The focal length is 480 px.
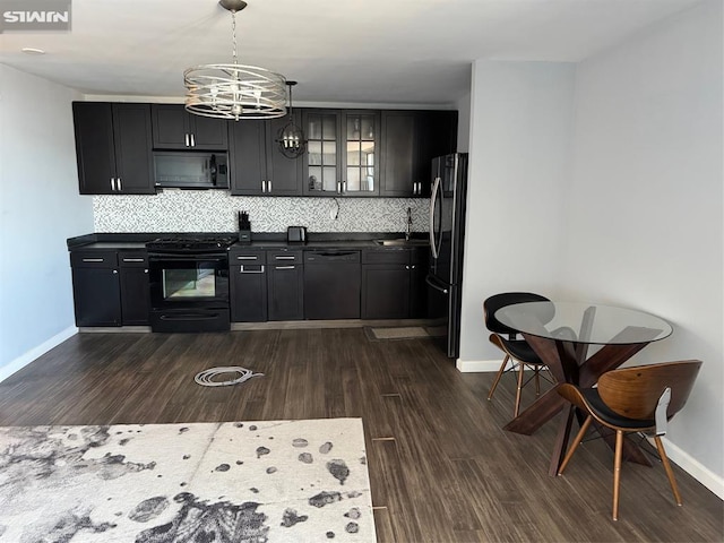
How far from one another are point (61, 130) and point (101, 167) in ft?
1.63

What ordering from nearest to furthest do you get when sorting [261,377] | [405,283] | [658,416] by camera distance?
[658,416] < [261,377] < [405,283]

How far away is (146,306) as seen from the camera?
5047mm

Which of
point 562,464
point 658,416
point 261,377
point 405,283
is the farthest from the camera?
point 405,283

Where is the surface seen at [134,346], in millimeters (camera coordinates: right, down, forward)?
(-2197, 725, 4656)

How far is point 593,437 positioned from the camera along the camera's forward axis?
117 inches

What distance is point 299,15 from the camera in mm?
2725

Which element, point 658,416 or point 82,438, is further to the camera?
point 82,438

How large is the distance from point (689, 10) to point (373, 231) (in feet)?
12.2

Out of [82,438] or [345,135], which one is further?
[345,135]

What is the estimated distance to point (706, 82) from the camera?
2.50 meters

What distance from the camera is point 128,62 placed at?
378 centimetres

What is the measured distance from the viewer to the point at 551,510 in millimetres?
2281

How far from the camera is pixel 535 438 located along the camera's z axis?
2.96 m

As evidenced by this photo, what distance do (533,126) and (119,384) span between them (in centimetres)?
380

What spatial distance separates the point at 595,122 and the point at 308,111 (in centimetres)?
293

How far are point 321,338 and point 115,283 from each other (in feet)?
7.27

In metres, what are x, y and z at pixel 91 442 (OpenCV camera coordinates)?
(-1.60, 1.01, 2.86)

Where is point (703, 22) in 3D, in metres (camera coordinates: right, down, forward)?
(1.78, -1.30, 2.52)

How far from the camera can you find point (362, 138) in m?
5.35

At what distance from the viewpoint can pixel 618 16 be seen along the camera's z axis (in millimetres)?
2736

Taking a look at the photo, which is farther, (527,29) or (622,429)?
(527,29)

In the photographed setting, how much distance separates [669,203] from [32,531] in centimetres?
361
